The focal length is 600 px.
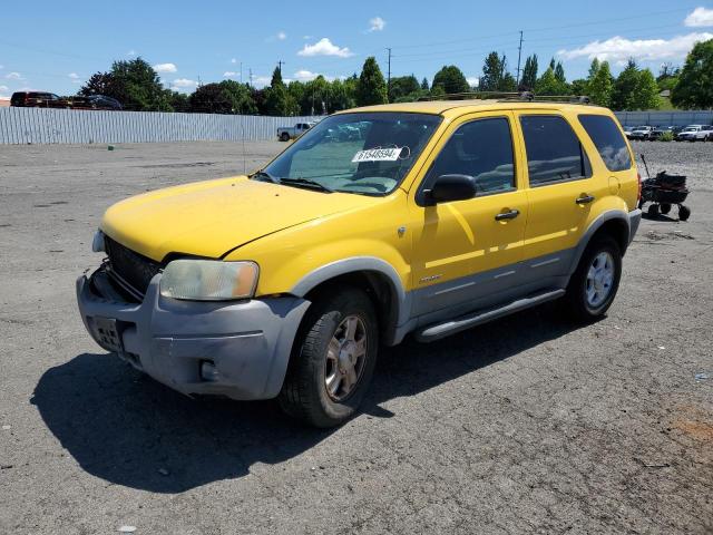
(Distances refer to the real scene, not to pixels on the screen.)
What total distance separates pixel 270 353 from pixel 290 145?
8.16 feet

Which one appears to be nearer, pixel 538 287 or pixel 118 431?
pixel 118 431

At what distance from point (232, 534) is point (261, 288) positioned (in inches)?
46.5

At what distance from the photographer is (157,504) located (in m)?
2.92

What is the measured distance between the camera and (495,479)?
10.5ft

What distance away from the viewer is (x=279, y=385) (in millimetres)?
3254

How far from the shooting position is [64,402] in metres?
3.90

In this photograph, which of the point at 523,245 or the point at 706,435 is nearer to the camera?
the point at 706,435

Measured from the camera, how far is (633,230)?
5980mm

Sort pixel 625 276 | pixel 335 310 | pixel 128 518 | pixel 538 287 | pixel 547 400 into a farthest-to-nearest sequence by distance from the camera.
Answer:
pixel 625 276 → pixel 538 287 → pixel 547 400 → pixel 335 310 → pixel 128 518

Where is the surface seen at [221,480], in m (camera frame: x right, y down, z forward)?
(-0.71, 1.12, 3.14)

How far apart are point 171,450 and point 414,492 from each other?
1394mm

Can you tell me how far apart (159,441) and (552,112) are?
407 centimetres

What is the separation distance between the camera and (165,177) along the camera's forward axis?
1816 centimetres

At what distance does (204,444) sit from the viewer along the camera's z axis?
11.4 ft

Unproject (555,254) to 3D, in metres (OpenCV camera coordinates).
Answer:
(1.68, -0.11, 5.04)

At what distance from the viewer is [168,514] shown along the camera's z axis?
2.85 metres

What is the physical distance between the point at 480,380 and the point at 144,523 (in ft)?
8.46

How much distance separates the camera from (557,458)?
343 cm

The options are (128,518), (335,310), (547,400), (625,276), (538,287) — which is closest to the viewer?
(128,518)

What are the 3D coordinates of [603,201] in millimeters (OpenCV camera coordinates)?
(2234, -600, 5410)

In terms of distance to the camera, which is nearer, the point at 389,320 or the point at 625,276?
the point at 389,320

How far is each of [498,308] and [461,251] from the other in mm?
723
